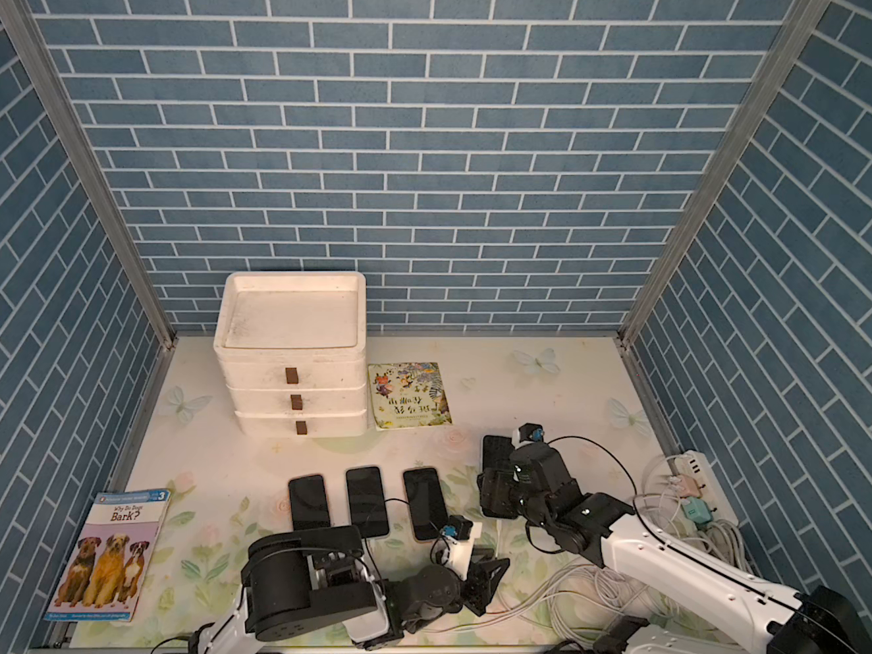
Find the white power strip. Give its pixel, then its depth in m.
(695, 464), 0.979 m
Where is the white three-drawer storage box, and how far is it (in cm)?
(290, 348), 86.4 cm
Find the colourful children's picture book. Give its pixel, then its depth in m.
(407, 394), 1.112 m
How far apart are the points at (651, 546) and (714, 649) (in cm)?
14.1
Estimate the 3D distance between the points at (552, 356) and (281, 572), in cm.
91.1
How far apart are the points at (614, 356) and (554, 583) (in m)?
0.625
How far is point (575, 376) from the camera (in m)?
1.158
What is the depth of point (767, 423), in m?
0.830
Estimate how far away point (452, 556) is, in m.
0.749
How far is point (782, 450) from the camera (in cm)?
80.1
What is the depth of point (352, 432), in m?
1.035
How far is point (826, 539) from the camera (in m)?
0.729
